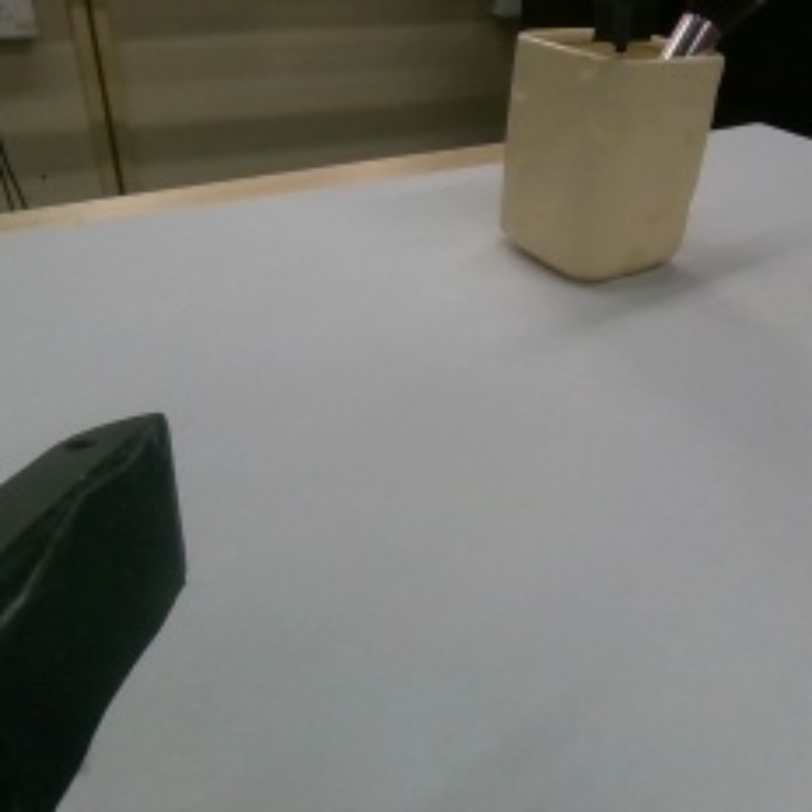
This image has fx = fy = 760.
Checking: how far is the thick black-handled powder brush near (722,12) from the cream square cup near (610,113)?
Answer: 8 centimetres.
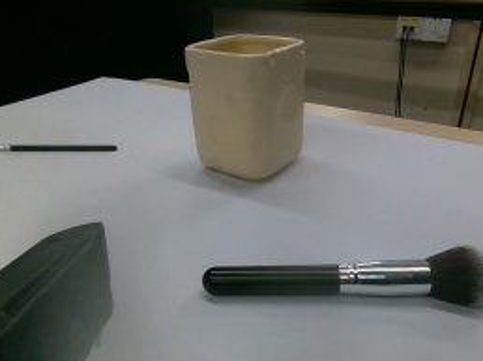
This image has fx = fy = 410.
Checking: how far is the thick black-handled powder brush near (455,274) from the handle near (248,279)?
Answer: 11 centimetres.
